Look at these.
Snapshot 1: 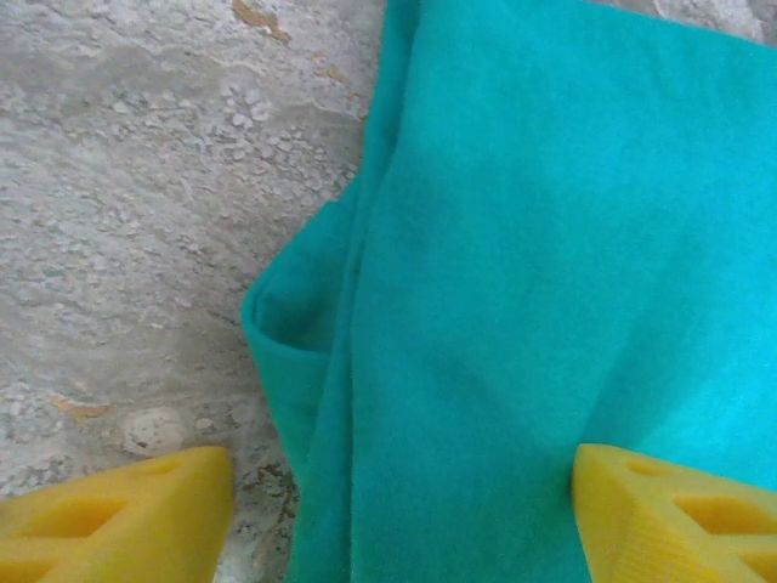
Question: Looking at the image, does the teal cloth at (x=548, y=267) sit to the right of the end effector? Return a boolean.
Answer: True

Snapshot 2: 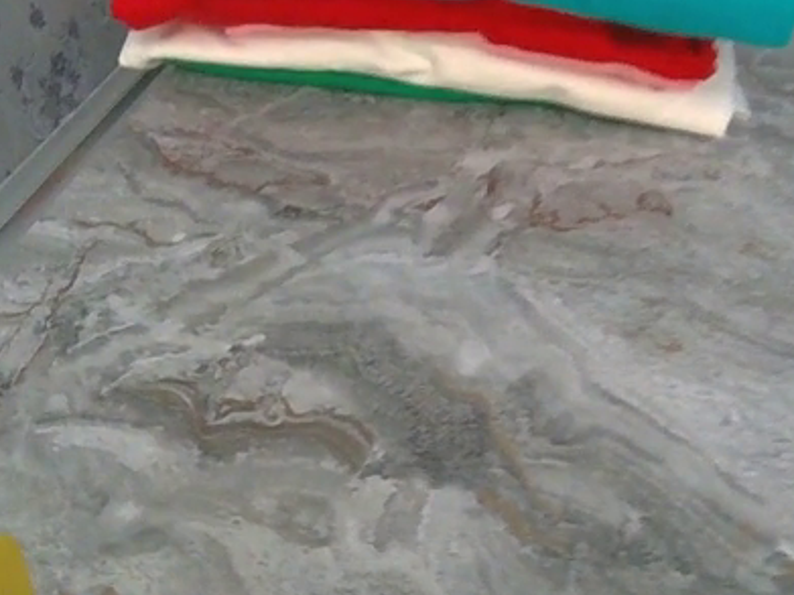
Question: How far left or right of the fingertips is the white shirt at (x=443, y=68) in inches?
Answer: Right by 0.4 inches.

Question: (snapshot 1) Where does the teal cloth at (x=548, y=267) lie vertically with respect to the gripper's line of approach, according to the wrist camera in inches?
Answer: Up by 1.6 inches.

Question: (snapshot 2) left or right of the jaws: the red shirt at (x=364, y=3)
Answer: Left.

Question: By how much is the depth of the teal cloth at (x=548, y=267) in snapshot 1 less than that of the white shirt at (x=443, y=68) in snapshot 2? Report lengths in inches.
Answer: 10.4 inches.

